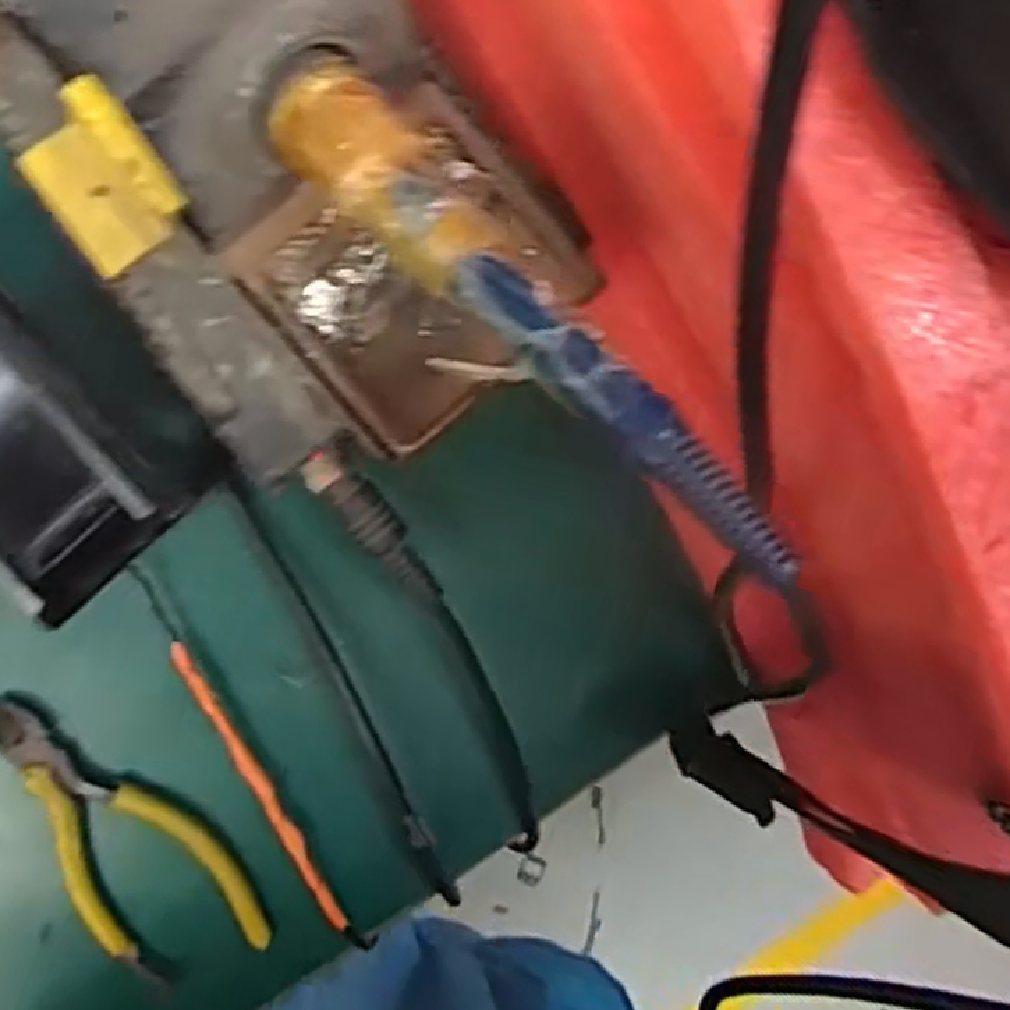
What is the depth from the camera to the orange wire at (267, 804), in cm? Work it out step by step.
Edge pixels: (172, 639), (348, 932)
Real size across the view: about 11.6 cm
Apparent size = sqrt((348 - 172)^2 + (932 - 639)^2) = 342 px
Focal length: about 1110 px
Depth = focal length * real size / apparent size = 1110 * 11.6 / 342 = 37.6 cm
